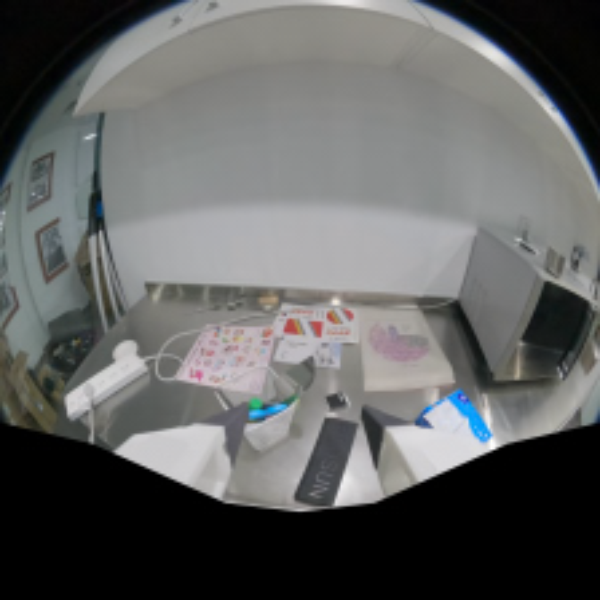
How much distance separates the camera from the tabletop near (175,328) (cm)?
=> 61.9cm
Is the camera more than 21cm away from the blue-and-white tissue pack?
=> yes
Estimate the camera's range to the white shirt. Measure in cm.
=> not found
